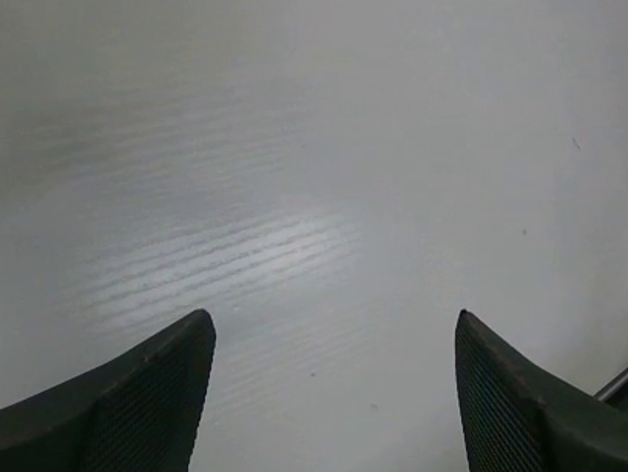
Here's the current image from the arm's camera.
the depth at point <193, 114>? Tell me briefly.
21.1 cm or so.
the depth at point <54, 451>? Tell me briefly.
7.5 cm or so.
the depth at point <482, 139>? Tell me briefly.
32.0 cm or so.
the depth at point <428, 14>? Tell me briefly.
27.0 cm or so.
